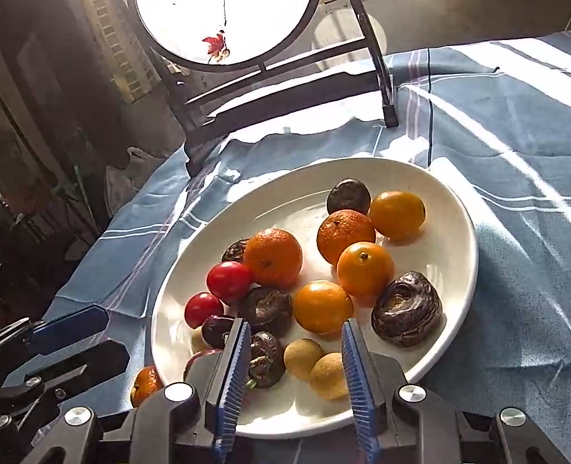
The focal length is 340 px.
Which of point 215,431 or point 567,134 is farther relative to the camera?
point 567,134

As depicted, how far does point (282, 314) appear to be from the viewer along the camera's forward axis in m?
0.230

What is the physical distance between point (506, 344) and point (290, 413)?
134mm

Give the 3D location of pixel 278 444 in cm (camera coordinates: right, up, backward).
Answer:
(-0.5, -12.9, -18.0)

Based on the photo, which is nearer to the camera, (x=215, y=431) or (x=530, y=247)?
(x=215, y=431)

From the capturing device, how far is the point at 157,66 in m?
0.520

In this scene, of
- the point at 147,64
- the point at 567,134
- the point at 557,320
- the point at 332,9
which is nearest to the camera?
the point at 557,320

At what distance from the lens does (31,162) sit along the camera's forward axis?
1838 mm

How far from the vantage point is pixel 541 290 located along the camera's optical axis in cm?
16.1

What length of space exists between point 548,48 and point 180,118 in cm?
68.3

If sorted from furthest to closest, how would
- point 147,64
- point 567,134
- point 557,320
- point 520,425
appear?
point 147,64
point 567,134
point 557,320
point 520,425

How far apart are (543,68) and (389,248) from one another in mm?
434

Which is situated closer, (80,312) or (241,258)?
(80,312)

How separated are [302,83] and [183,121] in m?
0.222

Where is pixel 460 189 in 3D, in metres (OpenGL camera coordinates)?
(0.146, 0.037, -0.259)

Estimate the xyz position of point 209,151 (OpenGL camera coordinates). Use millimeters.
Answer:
(-143, 152, -625)

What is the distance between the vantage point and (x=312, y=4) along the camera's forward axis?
16.22 inches

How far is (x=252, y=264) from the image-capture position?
0.837ft

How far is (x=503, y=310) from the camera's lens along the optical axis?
17.2cm

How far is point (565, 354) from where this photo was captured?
12.5 centimetres

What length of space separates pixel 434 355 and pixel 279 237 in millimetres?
143

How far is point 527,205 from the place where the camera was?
0.228 m

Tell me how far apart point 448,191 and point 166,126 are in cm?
143.0
